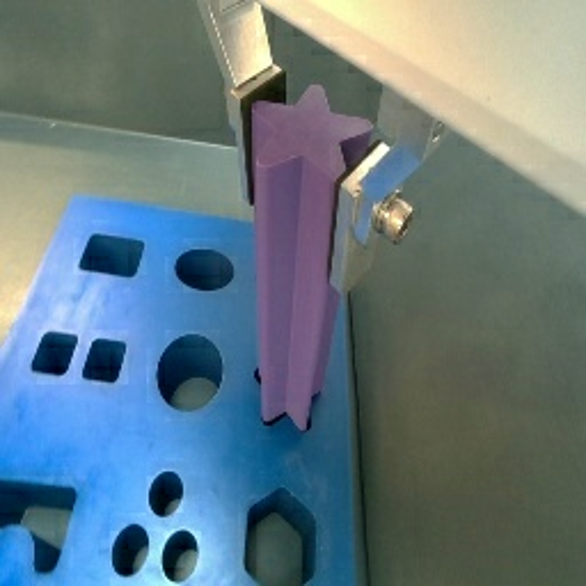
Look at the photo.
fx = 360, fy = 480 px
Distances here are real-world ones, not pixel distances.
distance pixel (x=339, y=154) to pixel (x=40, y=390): 0.22 m
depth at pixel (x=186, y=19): 0.36 m
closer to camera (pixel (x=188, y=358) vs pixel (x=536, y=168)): Pixel (x=536, y=168)
